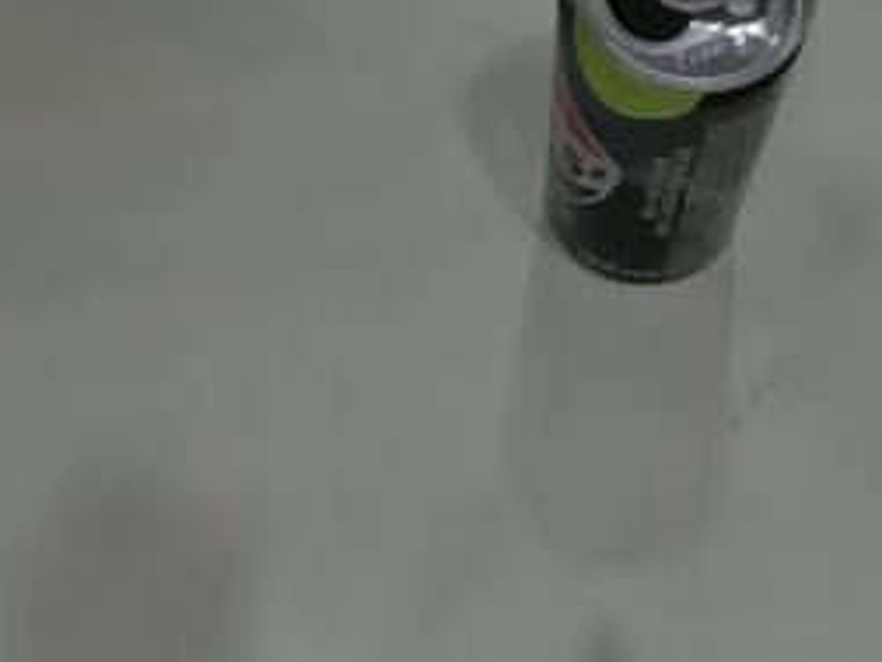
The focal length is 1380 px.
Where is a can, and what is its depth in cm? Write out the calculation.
Position in the image: (677, 33)
Edge pixels: (553, 72), (783, 84)
Size in pixels = √((783 - 553)² + (84 - 72)²) = 230 px
True size ≈ 4.9 cm
Depth = focal length × true size / size in pixels = 1380 × 4.9 / 230 = 29.4 cm
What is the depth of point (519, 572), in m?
0.325
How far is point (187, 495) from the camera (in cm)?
32.3
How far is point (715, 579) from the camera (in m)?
0.330
